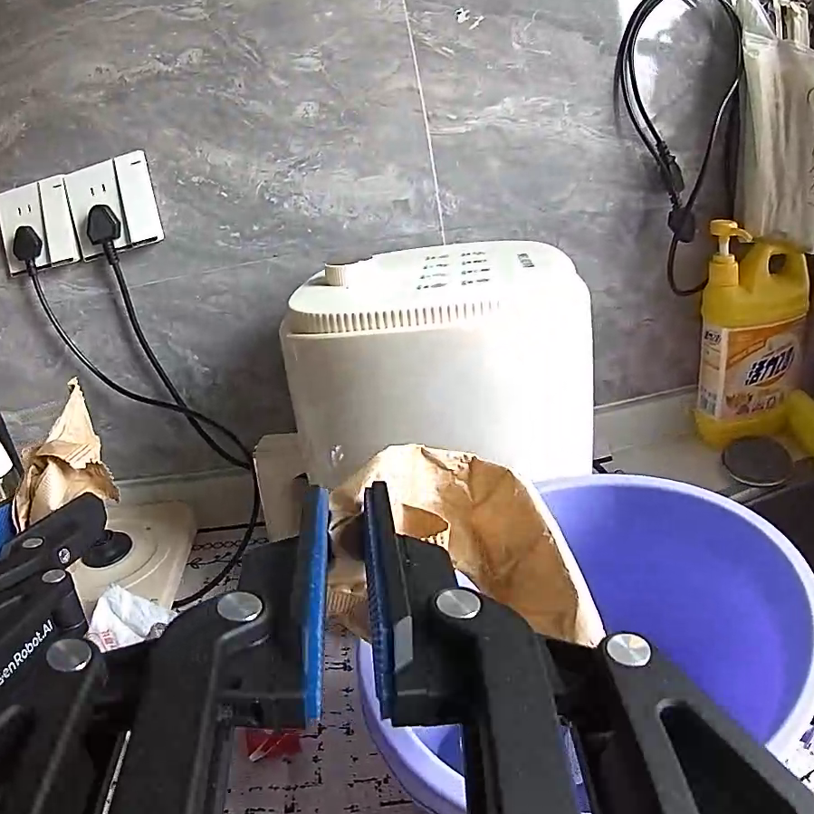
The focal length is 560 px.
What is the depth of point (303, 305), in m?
0.34
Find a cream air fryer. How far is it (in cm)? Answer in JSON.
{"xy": [447, 344], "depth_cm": 28.8}
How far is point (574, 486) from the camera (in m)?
0.26
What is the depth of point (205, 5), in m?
0.43
